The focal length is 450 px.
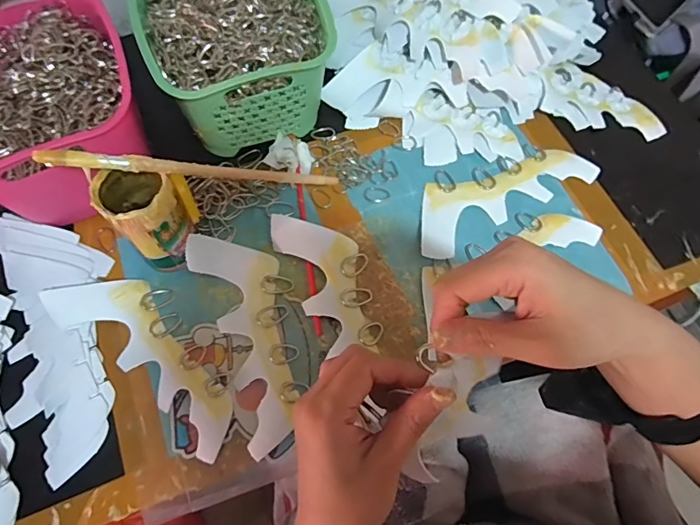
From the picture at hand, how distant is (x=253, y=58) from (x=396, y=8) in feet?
0.628

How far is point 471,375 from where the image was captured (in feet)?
0.872

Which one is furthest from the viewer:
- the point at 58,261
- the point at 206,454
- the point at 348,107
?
the point at 348,107

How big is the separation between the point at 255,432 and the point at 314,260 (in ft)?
0.591

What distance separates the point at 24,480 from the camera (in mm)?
375

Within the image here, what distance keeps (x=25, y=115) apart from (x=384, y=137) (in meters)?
0.390

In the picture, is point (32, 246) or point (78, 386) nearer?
point (78, 386)

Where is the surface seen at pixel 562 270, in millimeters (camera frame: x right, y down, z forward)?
(114, 4, 252)

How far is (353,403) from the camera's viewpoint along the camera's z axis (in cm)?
24.5

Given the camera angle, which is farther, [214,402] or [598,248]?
[598,248]

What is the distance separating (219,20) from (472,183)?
33.3 centimetres

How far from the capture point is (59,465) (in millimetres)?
386

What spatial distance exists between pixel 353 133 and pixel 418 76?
101mm

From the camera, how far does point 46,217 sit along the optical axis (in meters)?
0.466

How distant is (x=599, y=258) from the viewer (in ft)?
1.663

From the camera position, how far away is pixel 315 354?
0.441m

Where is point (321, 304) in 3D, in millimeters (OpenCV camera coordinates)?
(-30, 43, 460)

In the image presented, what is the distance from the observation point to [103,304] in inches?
17.15

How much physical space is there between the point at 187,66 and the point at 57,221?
0.226 metres

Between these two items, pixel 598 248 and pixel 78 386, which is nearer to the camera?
pixel 78 386

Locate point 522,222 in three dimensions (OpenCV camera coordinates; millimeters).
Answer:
(190, -44, 516)

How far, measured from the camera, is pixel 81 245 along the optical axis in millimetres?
474

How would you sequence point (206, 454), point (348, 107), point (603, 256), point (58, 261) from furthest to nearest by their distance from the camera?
point (348, 107) > point (603, 256) > point (58, 261) > point (206, 454)
